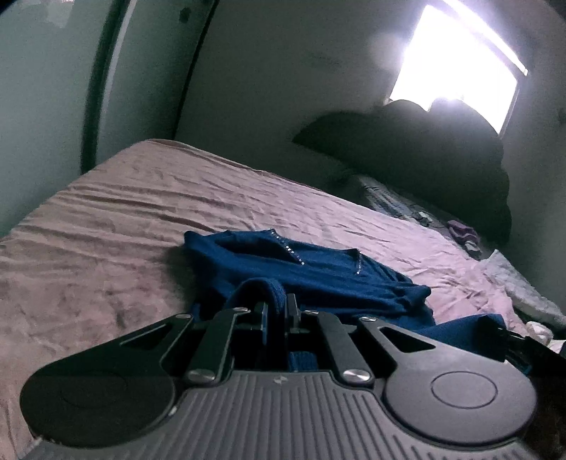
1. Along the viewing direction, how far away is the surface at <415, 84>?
1321 mm
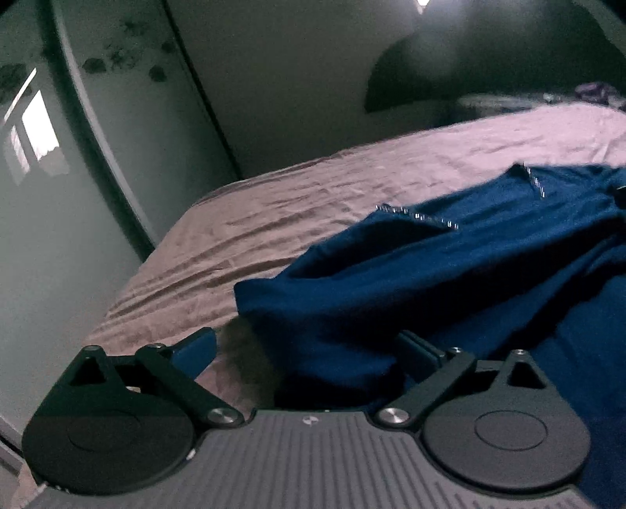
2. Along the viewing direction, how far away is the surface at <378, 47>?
1059 mm
